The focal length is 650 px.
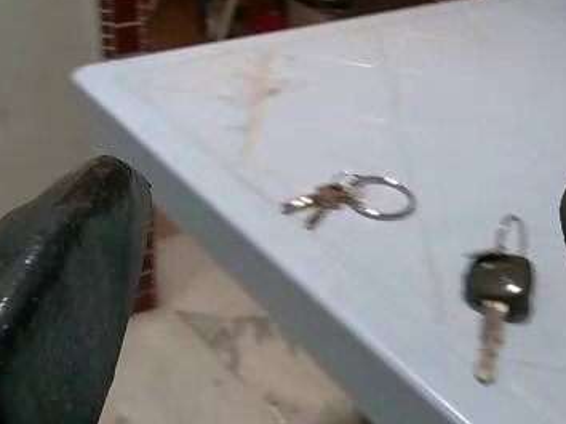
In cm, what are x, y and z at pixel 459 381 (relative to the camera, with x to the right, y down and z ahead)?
(7.6, 7.2, 28.1)

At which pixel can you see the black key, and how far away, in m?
(496, 290), 0.316 m

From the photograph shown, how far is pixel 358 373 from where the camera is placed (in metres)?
0.301

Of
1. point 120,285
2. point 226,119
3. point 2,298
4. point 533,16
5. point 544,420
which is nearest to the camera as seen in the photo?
point 2,298

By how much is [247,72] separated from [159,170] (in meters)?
0.161

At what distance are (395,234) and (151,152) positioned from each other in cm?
17.0

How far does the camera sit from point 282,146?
444 millimetres

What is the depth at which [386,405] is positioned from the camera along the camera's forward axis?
29.0cm

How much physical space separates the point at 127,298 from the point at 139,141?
14.05 inches

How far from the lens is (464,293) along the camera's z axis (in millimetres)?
328

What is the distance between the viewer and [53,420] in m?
0.072

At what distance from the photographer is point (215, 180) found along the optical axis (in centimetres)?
40.1

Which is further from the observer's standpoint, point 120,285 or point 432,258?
point 432,258

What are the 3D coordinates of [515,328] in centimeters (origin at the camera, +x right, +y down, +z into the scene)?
(11.1, 5.5, 31.0)

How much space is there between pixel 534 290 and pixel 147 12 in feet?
2.767

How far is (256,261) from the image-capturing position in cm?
35.1

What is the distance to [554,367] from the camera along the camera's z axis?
0.957ft

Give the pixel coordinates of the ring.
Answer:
(349, 199)

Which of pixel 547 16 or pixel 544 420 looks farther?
pixel 547 16
